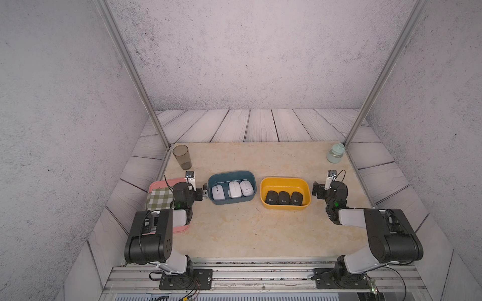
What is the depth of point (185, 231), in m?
0.87
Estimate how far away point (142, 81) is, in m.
0.95
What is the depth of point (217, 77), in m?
0.95
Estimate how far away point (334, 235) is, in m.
0.86
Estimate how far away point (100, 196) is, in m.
0.70
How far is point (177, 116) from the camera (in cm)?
112.1
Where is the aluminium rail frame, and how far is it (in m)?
(266, 280), 0.755 m
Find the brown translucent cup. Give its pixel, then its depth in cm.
(180, 152), 101.3 cm
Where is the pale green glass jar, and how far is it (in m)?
(334, 156), 1.091 m
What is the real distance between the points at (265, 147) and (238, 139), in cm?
18.6
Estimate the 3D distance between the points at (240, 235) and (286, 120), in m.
0.70
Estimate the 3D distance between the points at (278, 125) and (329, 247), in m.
0.71
